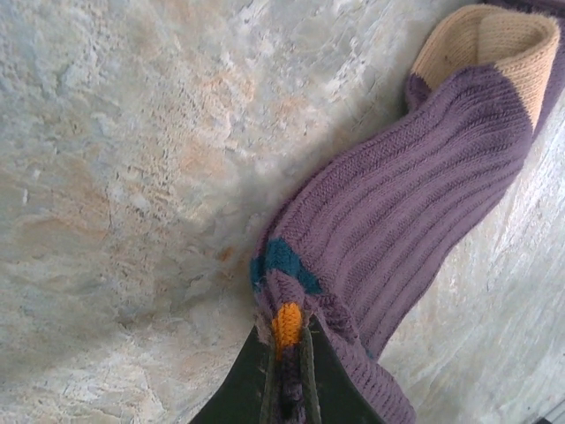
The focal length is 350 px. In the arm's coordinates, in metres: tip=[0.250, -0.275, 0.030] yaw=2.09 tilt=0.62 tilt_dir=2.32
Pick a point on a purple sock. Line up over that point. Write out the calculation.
Purple sock: at (415, 203)
Spot straight below the gripper: (245, 294)
Offset right in the picture ~ 0.073 m
Offset up in the picture ~ 0.019 m
Picture right, in the arm's axes = (cos(yaw), sin(yaw)) = (cos(2.09), sin(2.09)) = (-0.496, 0.868)
Picture up, in the arm's axes = (-sin(yaw), cos(yaw)) = (-0.868, -0.496)
Move = offset right * picture right + offset up * picture up = 0.073 * (-0.496, 0.868) + 0.019 * (-0.868, -0.496) = (-0.053, 0.054) m
New position = tip + move = (0.250, -0.275) + (-0.053, 0.054) = (0.197, -0.221) m
Distance to move = sqrt((-0.053)**2 + 0.054**2) = 0.076 m
Lined up before the move (within 0.02 m)? 0.076 >= 0.02, so no
